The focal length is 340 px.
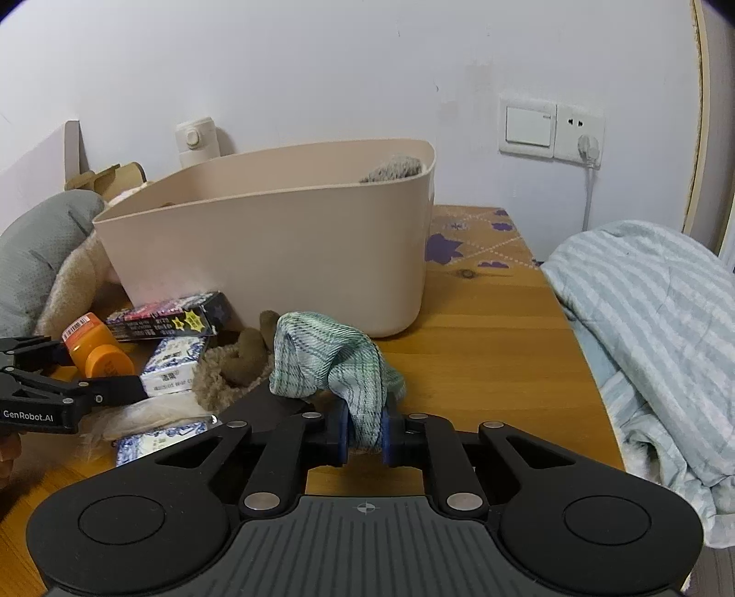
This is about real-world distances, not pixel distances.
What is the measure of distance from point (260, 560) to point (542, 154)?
1.769 ft

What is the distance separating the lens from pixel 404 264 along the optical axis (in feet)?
0.689

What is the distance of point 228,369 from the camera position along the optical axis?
0.655ft

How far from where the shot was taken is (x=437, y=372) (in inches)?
8.85

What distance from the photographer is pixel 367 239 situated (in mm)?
192

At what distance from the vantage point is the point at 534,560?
0.128ft

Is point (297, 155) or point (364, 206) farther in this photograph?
point (297, 155)

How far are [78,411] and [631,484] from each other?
0.808 feet

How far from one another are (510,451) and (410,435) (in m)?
0.030

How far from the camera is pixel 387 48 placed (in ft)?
1.176

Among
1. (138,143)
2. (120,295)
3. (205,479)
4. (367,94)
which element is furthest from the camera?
(138,143)

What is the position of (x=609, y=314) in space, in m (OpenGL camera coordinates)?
(0.224, 0.007, -0.257)

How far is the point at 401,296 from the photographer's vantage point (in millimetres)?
225

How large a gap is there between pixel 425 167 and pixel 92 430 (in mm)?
340

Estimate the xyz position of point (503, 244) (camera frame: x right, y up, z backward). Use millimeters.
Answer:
(161, 90, -372)

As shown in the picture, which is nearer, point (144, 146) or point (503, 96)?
point (503, 96)

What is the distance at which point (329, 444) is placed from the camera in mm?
90
